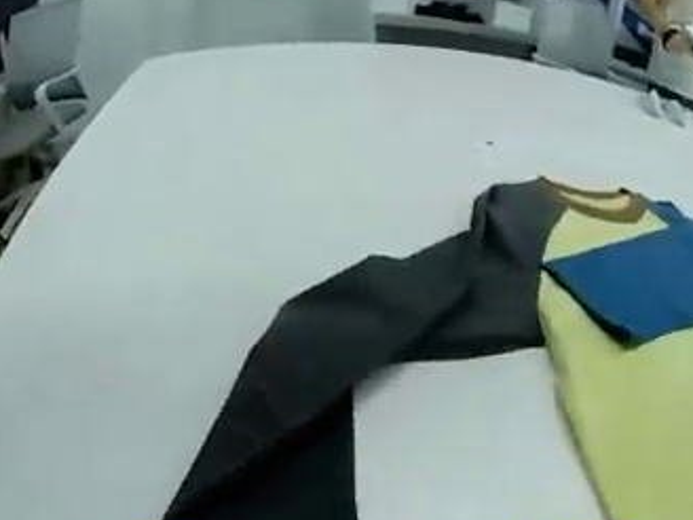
Input: What's farther from the viewpoint: the spot at pixel (461, 20) or the spot at pixel (186, 303)?
Output: spot at pixel (461, 20)
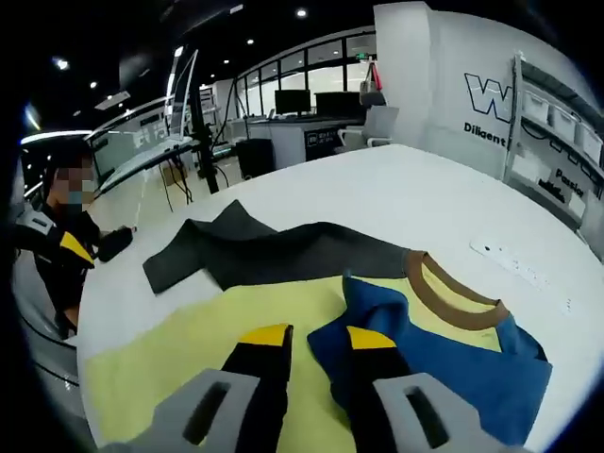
Input: What's farther from the viewpoint: the spot at pixel (257, 97) or the spot at pixel (418, 371)?
Output: spot at pixel (257, 97)
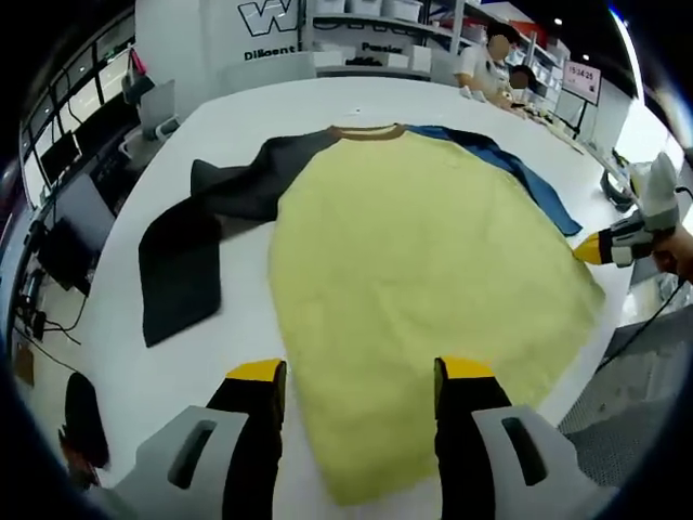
Input: What's farther from the viewpoint: the spot at pixel (343, 182) or the spot at pixel (367, 115)?
Output: spot at pixel (367, 115)
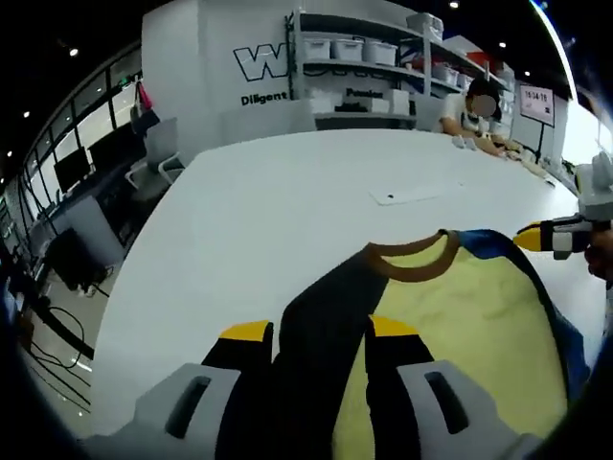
Input: What's farther from the viewpoint: the spot at pixel (361, 241) or the spot at pixel (273, 69)?
Output: spot at pixel (273, 69)
